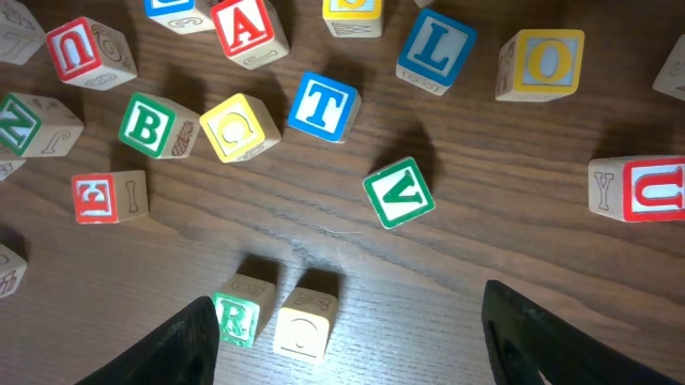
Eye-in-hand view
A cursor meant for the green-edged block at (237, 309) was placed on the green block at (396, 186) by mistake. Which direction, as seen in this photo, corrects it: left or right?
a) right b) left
b) left
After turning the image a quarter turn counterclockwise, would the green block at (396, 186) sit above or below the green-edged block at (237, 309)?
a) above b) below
a) above
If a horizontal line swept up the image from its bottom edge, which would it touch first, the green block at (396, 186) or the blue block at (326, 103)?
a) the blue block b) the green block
b) the green block
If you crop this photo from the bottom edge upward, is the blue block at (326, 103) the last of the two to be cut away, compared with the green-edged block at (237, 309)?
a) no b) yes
b) yes
